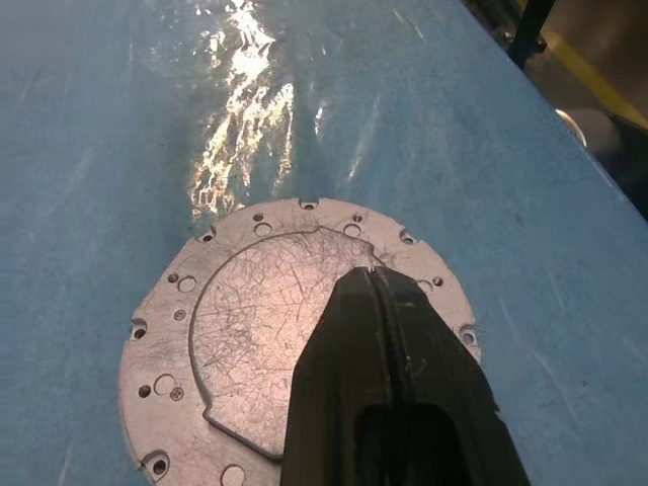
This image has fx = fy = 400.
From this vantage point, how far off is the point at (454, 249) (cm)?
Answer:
15.6 cm.
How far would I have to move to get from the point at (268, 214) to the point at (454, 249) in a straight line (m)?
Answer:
0.073 m.
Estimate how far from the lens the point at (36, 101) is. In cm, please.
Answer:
21.4 cm.
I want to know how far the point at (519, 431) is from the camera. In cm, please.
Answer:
12.1 cm.
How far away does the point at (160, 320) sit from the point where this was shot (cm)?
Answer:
11.4 cm.
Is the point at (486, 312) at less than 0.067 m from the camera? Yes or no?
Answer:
No.
